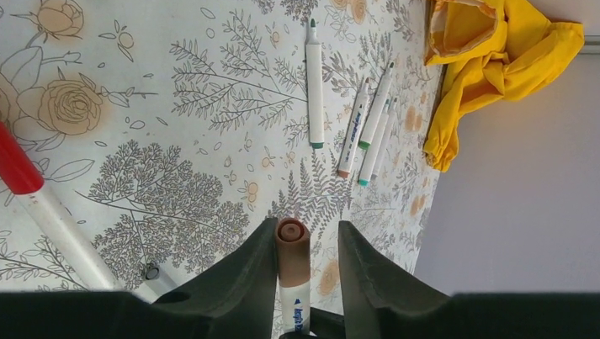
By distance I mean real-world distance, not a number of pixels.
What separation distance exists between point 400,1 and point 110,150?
0.382m

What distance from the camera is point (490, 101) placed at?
0.595 meters

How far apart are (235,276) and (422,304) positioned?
44 mm

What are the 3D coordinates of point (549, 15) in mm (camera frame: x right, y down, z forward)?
(453, -280, 641)

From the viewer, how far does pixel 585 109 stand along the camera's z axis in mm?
655

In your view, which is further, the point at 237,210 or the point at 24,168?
the point at 237,210

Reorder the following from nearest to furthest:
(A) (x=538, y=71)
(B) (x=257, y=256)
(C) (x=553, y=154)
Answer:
(B) (x=257, y=256), (A) (x=538, y=71), (C) (x=553, y=154)

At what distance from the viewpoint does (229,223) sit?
27.8cm

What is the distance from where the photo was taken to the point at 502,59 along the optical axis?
2.011 ft

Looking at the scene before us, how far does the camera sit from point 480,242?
28.29 inches

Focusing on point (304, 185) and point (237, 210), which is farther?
point (304, 185)

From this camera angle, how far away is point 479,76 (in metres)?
0.605

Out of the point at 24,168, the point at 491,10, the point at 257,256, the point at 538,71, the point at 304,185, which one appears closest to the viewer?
the point at 257,256

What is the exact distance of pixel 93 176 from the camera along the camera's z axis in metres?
0.192

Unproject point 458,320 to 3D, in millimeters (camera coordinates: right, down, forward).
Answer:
(17, 17, 38)

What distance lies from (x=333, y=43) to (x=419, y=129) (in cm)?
30.0

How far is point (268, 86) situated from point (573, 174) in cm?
65.3

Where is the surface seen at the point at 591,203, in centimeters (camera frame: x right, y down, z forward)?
(52.9, 6.3, 62.6)

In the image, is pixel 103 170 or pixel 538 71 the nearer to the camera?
pixel 103 170

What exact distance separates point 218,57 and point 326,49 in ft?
0.420

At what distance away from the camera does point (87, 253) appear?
18.7 cm

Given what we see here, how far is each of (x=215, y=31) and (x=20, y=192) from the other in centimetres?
13.9

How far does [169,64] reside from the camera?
0.702 ft
